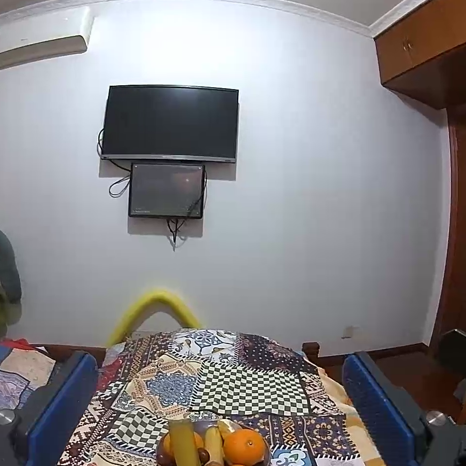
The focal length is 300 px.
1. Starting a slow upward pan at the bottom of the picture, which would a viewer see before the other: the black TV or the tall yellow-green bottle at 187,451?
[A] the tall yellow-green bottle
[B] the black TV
[A] the tall yellow-green bottle
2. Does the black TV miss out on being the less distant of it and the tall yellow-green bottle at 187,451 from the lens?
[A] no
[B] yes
[B] yes
